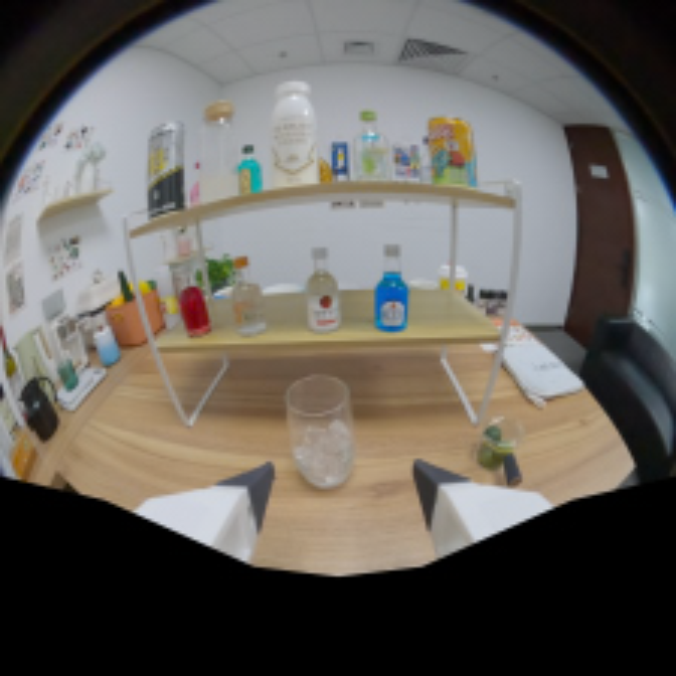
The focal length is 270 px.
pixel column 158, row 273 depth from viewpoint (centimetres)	68.3
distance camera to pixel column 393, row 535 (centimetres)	22.3
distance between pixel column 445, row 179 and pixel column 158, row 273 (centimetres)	82.9
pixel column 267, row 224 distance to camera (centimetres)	191.8
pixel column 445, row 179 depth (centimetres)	22.9
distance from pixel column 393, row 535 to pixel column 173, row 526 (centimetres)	25.7
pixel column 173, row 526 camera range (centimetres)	5.3
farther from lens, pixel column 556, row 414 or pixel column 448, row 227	pixel column 448, row 227
